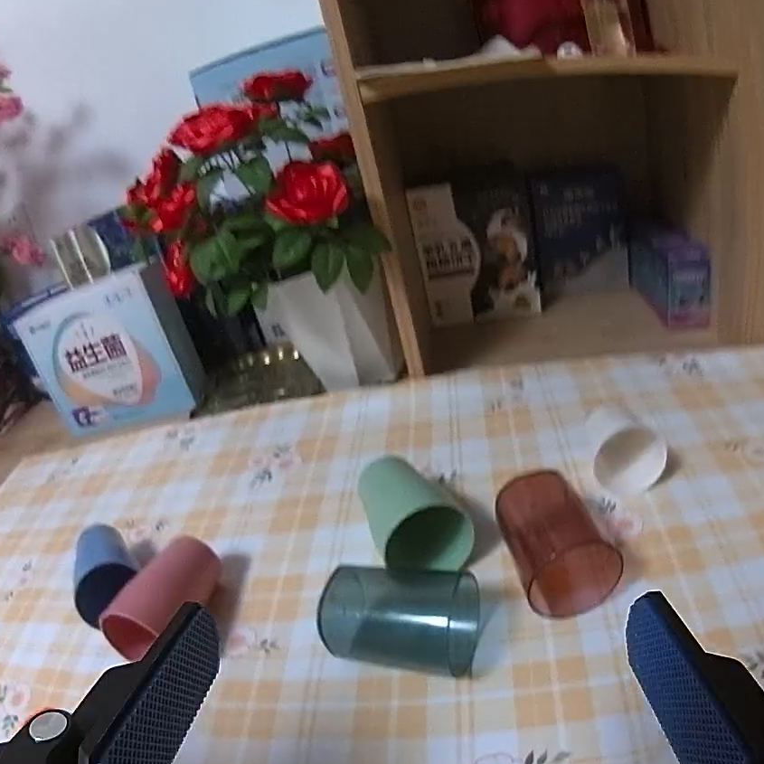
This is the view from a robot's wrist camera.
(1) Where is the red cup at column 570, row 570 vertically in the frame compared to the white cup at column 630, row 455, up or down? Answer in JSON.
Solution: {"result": "down"}
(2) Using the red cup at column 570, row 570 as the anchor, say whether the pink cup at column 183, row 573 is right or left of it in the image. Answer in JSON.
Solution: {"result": "left"}
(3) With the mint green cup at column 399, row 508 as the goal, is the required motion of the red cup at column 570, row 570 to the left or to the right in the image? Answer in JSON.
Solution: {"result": "left"}
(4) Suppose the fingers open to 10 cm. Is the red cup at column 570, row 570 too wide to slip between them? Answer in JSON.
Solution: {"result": false}
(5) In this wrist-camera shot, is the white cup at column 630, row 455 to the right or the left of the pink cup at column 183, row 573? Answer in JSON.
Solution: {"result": "right"}
